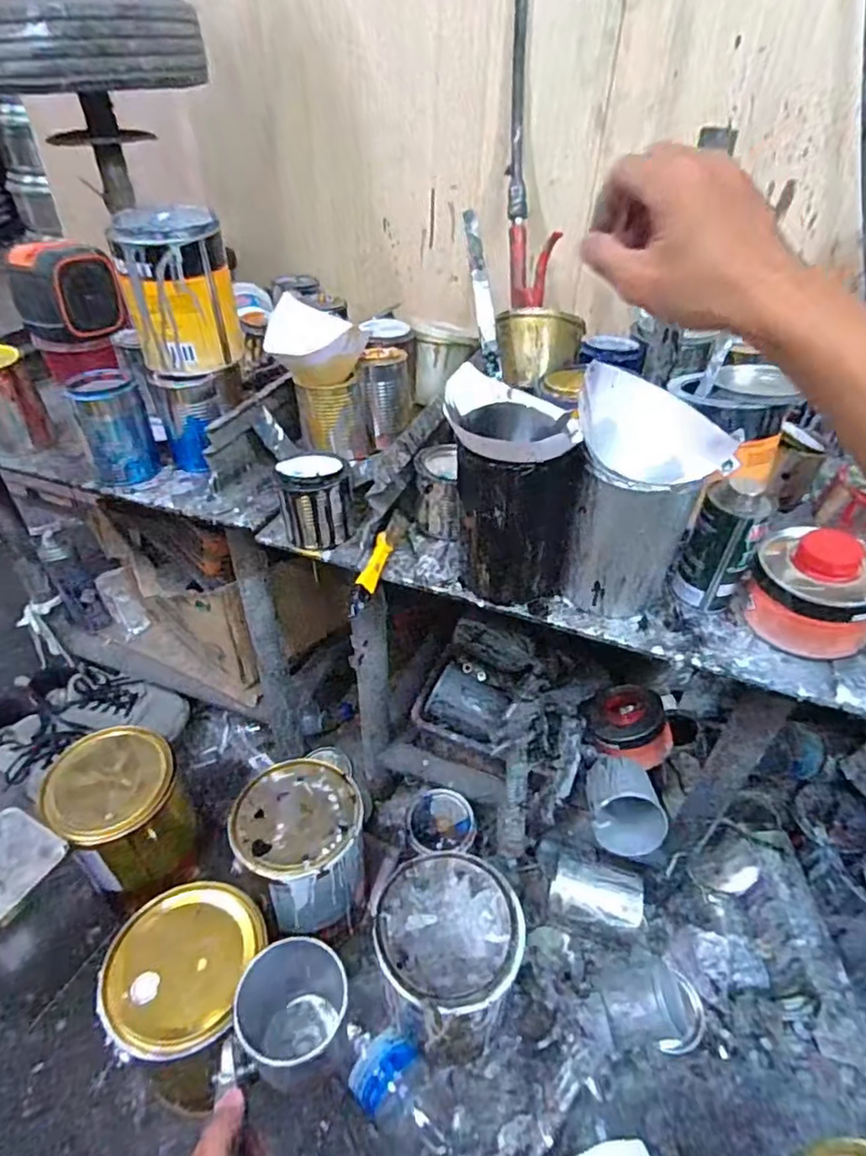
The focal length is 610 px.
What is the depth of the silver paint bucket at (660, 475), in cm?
51.9
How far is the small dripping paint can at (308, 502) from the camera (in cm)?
60.9
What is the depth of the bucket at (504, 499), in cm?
53.8
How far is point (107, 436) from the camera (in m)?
0.62
